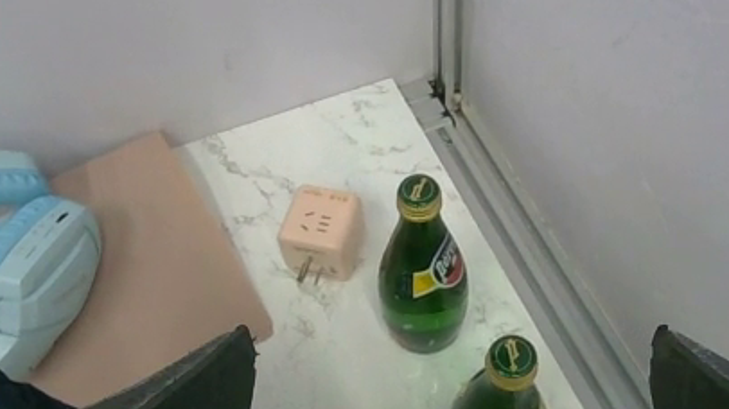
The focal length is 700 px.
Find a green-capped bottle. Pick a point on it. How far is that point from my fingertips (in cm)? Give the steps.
Where the fingertips would meet: at (449, 347), depth ~ 14.9 cm
Green-capped bottle: at (422, 287), depth ~ 48.2 cm
Forward = object depth - fingertip depth = 48.2 - 14.9 = 33.3 cm
Right of the fingertips ~ -2.3 cm
Down from the fingertips ~ 0.6 cm
Total distance = sqrt(forward**2 + right**2 + down**2) = sqrt(33.3**2 + (-2.3)**2 + 0.6**2) = 33.4 cm
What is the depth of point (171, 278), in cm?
59.6
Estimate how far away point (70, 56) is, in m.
0.56
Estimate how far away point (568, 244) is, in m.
0.66
